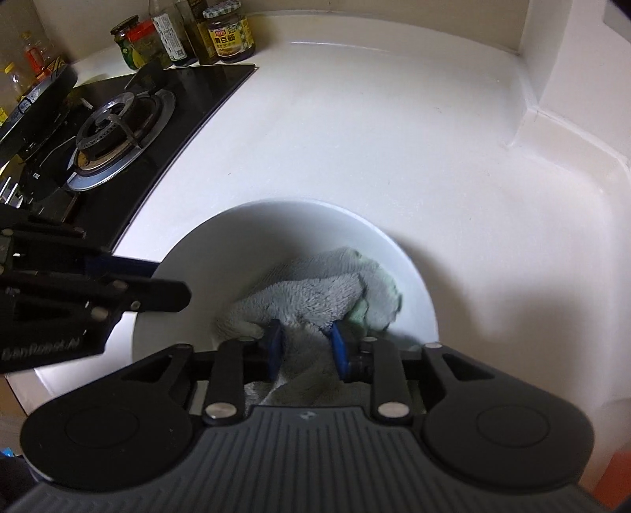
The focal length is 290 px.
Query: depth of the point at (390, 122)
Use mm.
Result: 285
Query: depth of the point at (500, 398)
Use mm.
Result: 54
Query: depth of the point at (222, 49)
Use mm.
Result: 370
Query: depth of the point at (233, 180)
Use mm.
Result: 282
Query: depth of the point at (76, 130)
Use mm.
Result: 403
